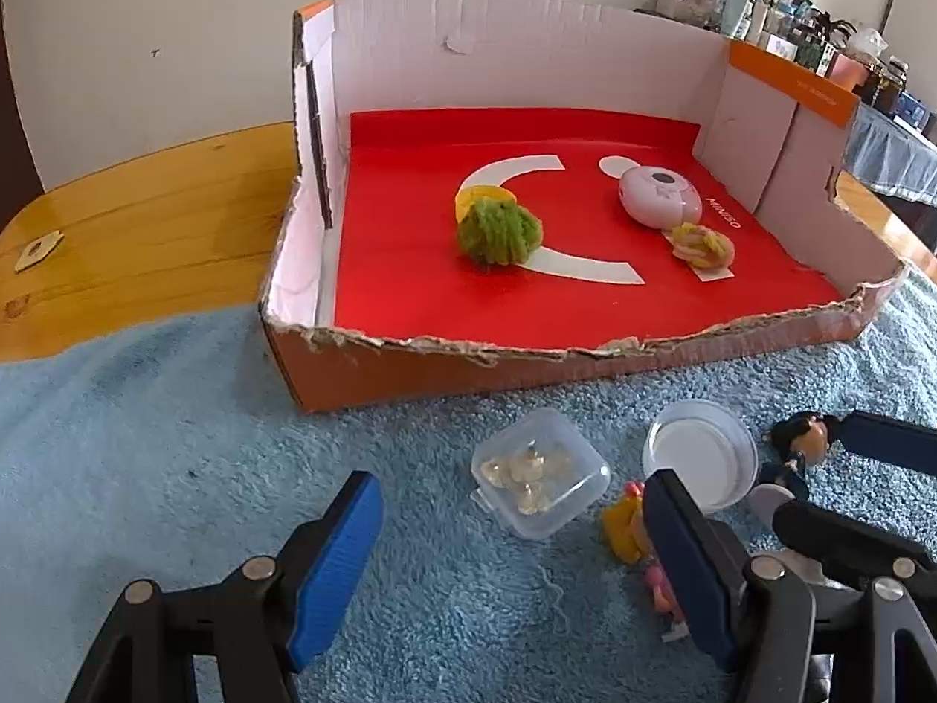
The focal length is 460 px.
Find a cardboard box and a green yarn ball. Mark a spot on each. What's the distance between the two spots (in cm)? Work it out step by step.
Cardboard box: pixel (773, 126), depth ≈ 23.7 cm
Green yarn ball: pixel (497, 233), depth ≈ 18.4 cm
Difference in the image plane ≈ 20.6 cm
Depth difference = 23.7 − 18.4 = 5.3 cm
Total distance = √(difference in the image plane² + depth difference²) = √(20.6² + 5.3²) = 21.3 cm
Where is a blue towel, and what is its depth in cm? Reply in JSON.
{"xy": [493, 667], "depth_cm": 10.2}
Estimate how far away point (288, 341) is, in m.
0.113
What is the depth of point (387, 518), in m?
0.127
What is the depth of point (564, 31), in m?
0.239
